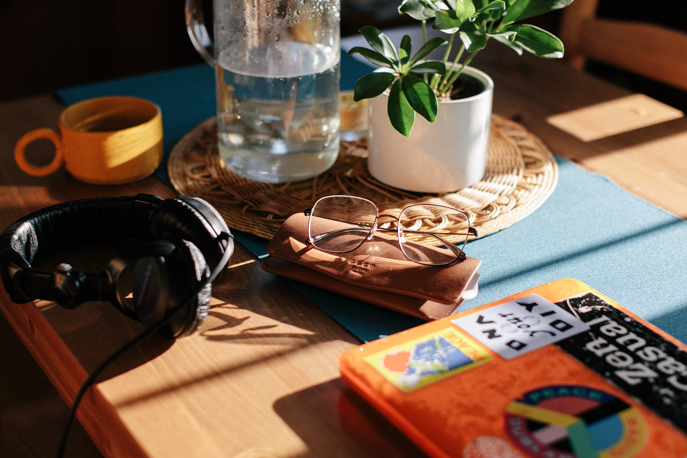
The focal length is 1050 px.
larger_object the woven rattan placemat seen at <349, 175> vs the metal-framed eyeglasses seen at <410, 229>	woven rattan placemat
the yellow ceramic mug seen at <101, 141> length (mm)	139
greater camera distance (the woven rattan placemat seen at <349, 175>, the black headphones seen at <156, 258>)	woven rattan placemat
d(the black headphones seen at <156, 258>, the glass water carafe seen at <272, 68>) (mm)	266
spatial distance the metal-framed eyeglasses seen at <410, 229> to the woven rattan placemat seen at <349, 175> (mm)	113
the white ceramic planter seen at <434, 143> real width (mm)	119
